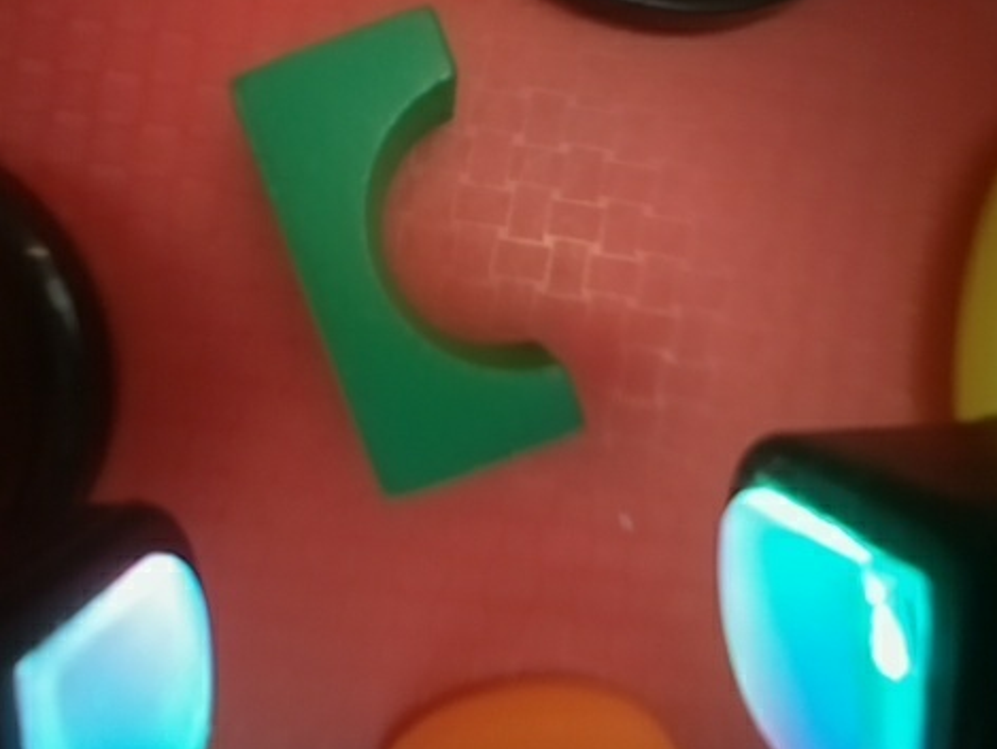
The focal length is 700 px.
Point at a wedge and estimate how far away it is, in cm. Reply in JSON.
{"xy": [530, 741], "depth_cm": 11.5}
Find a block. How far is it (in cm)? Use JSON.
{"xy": [362, 284], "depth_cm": 9.1}
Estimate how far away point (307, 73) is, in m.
0.090
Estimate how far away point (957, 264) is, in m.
0.130
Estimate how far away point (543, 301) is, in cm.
12.5
